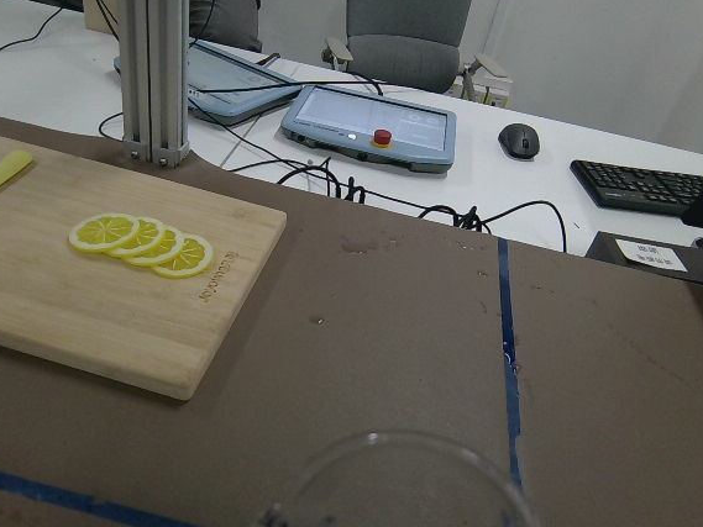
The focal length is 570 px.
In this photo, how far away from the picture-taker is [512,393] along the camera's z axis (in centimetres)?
47.2

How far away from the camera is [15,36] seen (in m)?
1.114

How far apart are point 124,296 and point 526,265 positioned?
40.3cm

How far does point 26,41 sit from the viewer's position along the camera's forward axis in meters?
1.102

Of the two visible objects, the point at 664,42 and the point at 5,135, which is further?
the point at 664,42

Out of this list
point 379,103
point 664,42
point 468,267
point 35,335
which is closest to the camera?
point 35,335

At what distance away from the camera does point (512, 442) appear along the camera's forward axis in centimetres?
43.3

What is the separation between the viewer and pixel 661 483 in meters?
0.428

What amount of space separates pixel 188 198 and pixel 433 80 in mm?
1590

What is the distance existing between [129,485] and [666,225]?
922 mm

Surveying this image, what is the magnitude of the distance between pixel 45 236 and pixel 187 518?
28.2cm

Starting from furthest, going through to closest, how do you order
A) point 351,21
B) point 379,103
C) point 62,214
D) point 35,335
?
point 351,21 → point 379,103 → point 62,214 → point 35,335

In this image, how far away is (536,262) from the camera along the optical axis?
62.3 centimetres

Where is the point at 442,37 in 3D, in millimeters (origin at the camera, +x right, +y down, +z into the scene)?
(320, -792, 1987)

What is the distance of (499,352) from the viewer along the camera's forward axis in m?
0.505

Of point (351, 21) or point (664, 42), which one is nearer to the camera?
point (351, 21)

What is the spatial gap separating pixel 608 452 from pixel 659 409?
0.261ft

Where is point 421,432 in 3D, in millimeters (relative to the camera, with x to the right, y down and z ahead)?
(52, 124, 424)

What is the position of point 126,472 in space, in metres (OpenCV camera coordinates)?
(-0.141, 0.131, 0.360)

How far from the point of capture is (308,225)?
0.601 m

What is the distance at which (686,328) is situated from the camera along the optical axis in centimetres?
58.0

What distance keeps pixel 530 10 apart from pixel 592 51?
31.0 centimetres
